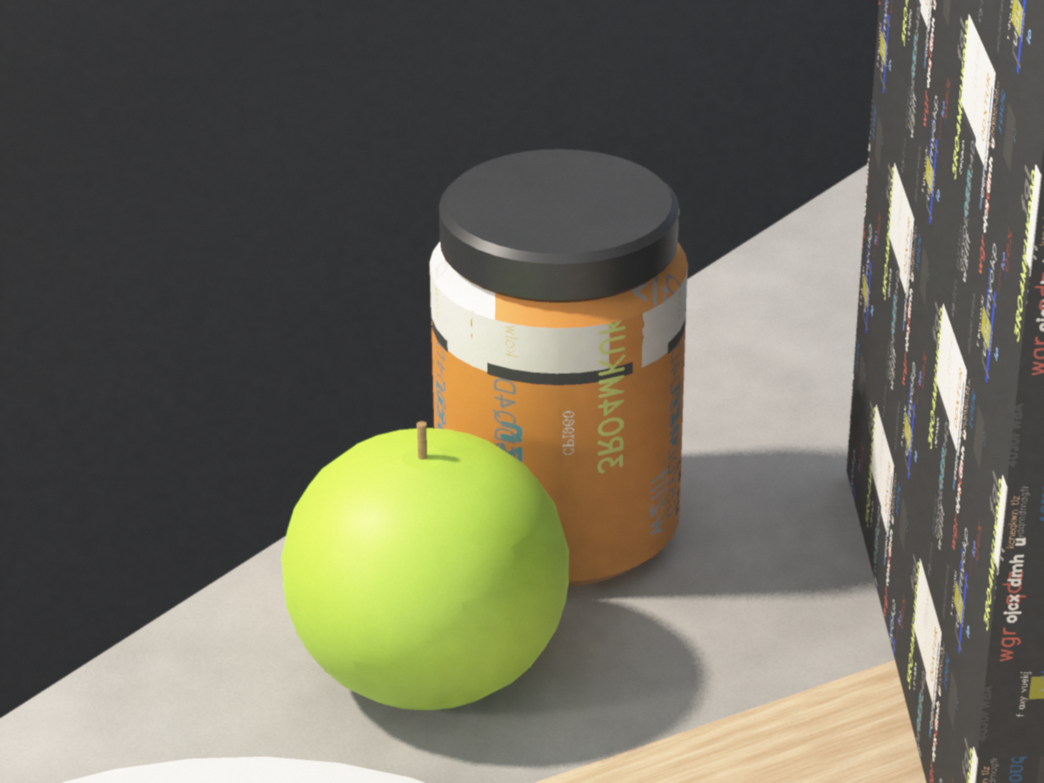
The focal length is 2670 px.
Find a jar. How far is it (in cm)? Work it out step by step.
Position in the image: (569, 340)
Opposite edges: (433, 368), (684, 368)
Size in the image = 684 - 433 = 251 px
True size ≈ 7.0 cm
Distance from the camera = focal length * true size / size in the image = 2670 * 7.0 / 251 = 74.5 cm
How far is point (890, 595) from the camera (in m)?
0.739
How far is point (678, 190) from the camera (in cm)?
134.9
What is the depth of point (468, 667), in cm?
68.5
